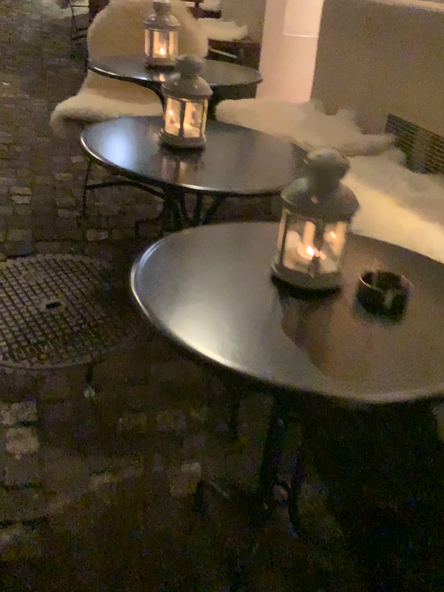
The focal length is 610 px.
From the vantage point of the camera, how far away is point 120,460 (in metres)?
1.60

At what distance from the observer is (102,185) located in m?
2.99

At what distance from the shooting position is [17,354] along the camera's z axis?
76.0 inches

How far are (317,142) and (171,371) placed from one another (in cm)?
97

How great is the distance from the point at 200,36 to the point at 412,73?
1.07 m

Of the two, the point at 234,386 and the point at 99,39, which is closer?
the point at 234,386

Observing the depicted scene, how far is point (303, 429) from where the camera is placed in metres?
1.67

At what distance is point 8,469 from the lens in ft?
5.07

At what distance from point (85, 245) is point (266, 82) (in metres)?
1.59

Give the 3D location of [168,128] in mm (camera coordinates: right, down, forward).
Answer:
(-128, -404, 1464)

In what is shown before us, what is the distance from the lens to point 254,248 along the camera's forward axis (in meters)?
1.07

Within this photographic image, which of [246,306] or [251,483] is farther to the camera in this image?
[251,483]

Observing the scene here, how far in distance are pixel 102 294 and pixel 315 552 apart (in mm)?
1233

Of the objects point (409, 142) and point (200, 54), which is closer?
point (409, 142)

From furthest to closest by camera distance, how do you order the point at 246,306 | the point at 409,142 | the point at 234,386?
1. the point at 409,142
2. the point at 234,386
3. the point at 246,306

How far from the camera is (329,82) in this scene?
260 cm

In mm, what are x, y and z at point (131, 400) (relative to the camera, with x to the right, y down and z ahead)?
(-268, 309, 1803)

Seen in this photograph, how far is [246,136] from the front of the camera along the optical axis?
1651mm

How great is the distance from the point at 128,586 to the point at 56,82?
13.1 feet

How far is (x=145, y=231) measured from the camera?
2643 mm

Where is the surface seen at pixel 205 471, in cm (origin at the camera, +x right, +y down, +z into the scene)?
(-4, 46, 157)

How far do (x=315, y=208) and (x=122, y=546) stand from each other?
94 centimetres

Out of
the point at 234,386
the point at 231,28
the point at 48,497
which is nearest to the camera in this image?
the point at 48,497
